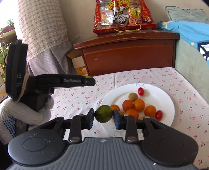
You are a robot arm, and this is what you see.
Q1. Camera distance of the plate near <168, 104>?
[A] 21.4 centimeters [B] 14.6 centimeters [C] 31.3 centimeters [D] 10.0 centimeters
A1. A

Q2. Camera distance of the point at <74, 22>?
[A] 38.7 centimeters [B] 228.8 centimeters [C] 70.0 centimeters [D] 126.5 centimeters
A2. C

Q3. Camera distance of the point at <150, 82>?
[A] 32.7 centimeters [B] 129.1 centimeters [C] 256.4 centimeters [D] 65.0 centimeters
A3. A

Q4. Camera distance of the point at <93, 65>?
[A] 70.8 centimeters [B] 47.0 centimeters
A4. B

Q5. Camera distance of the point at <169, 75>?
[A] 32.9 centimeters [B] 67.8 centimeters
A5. A

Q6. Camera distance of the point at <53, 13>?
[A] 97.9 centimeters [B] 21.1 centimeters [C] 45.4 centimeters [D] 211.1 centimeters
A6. C

